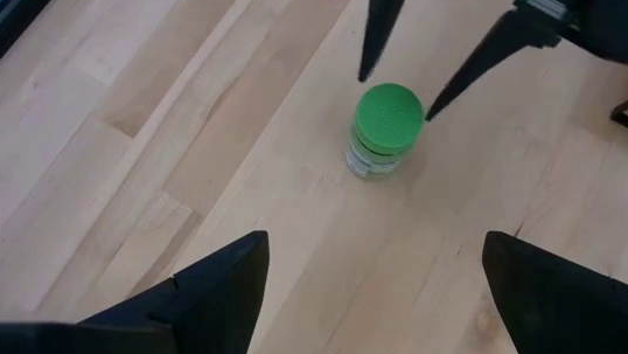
How far from the camera would you say point (123,228) is?
Answer: Looks like 0.317 m.
Camera-wise, point (202,113) or point (106,313), which is closer?
Answer: Point (106,313) is nearer the lens.
Taking depth into account, what's the distance between point (553,26) and point (508,168)?
Answer: That's roughly 0.174 m.
